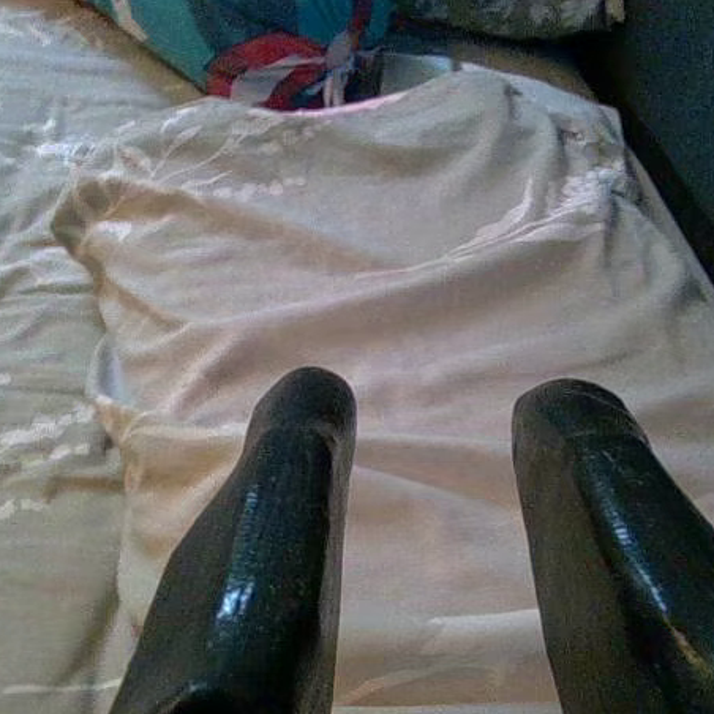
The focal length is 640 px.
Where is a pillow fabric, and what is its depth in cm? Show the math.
Location: (512, 16)
Endpoints: (408, 16), (623, 16)
Span in pixels = 623 - 408 = 215 px
True span ≈ 25.3 cm
Distance = focal length * true span / span in pixels = 640 * 25.3 / 215 = 75.3 cm
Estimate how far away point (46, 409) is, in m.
0.400
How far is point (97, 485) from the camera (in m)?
0.371
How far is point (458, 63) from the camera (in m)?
0.709
